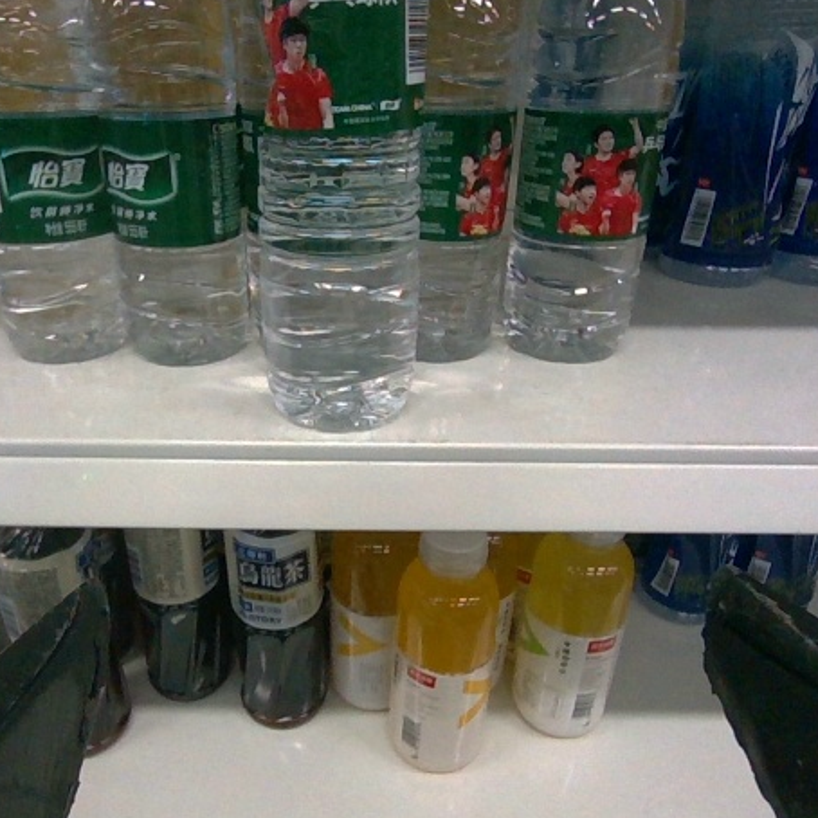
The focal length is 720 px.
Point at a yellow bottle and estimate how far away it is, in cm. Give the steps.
Pixel: (577, 608)
Opposite edges: (521, 620), (621, 642)
Apparent span = sqrt((621 - 521)^2 + (642 - 620)^2) = 102 px
True span: about 6.6 cm
Depth = focal length * true span / apparent span = 720 * 6.6 / 102 = 46.6 cm
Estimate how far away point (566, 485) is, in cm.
29.1
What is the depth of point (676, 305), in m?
0.447
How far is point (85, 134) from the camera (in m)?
0.327
